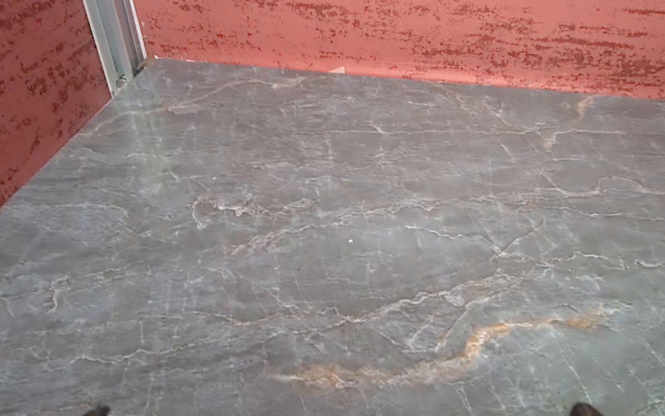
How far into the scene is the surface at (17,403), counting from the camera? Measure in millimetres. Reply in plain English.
The surface at (17,403) appears at a camera distance of 214 millimetres.
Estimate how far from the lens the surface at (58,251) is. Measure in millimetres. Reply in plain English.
From where the picture was taken, the surface at (58,251) is about 279 millimetres away.
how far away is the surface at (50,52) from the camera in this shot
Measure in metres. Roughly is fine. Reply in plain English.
The range from the camera to the surface at (50,52) is 0.40 metres.
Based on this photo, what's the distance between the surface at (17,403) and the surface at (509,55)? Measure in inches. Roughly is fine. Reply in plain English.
As the crow flies, the surface at (17,403) to the surface at (509,55) is 18 inches.
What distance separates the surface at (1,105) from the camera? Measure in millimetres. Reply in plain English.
The surface at (1,105) appears at a camera distance of 361 millimetres.
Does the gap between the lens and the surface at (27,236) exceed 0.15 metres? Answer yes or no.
yes
